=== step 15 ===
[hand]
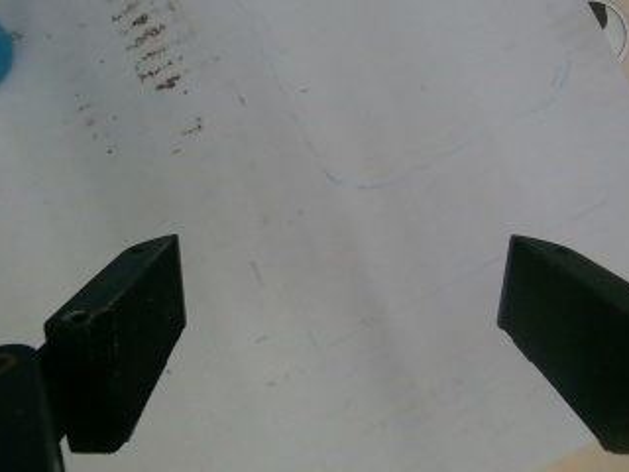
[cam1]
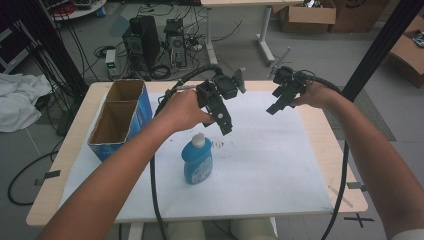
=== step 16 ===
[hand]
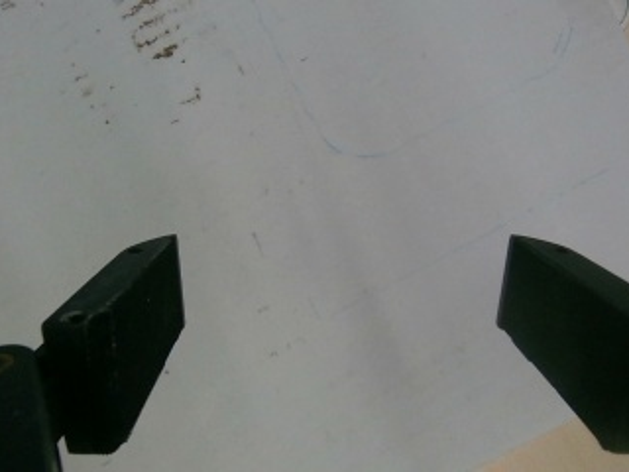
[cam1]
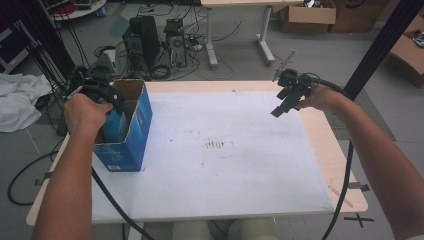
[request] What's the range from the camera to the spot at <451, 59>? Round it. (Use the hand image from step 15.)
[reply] Close to 27 cm.
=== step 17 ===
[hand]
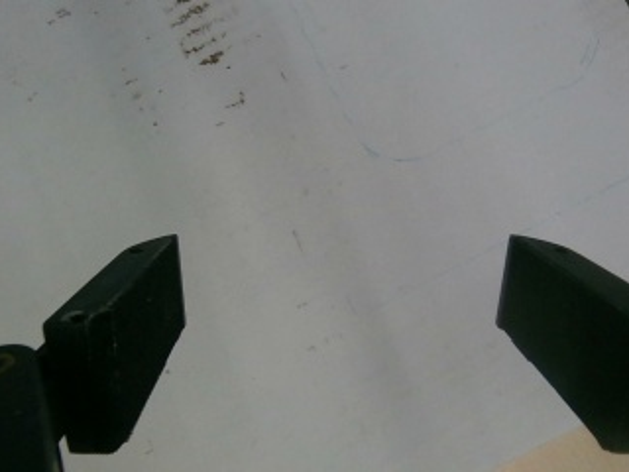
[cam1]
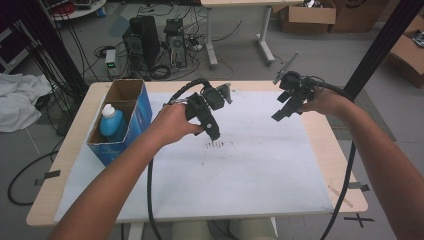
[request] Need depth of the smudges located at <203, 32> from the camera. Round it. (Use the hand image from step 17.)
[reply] Estimated at 27 cm.
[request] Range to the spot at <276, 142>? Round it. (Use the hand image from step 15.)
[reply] I'd estimate 26 cm.
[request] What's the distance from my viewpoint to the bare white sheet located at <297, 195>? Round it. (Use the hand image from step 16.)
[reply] It's about 26 cm away.
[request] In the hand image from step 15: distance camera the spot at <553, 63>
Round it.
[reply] About 27 cm from the camera.
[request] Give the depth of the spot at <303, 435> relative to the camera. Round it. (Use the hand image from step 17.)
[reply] Estimated at 26 cm.
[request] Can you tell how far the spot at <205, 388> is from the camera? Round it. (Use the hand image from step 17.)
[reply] The spot at <205, 388> sits about 26 cm away.
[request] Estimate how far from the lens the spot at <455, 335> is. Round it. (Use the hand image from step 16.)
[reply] Depth: 26 cm.
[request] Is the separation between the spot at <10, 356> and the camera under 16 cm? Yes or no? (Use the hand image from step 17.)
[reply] Yes
